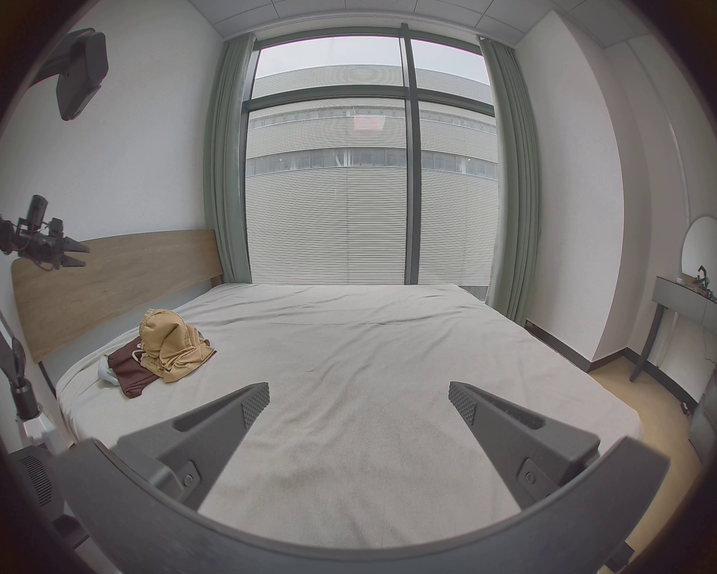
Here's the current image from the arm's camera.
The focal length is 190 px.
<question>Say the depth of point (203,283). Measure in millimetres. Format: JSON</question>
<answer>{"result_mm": 1263}</answer>
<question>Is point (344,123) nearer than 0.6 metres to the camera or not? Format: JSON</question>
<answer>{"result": false}</answer>
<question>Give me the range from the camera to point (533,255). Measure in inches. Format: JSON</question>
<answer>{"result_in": 50.8}</answer>
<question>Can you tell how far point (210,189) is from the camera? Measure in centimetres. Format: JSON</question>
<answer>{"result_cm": 126.2}</answer>
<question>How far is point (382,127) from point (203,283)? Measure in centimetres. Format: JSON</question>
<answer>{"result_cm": 192.3}</answer>
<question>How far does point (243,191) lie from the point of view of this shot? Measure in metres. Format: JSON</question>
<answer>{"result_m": 1.406}</answer>
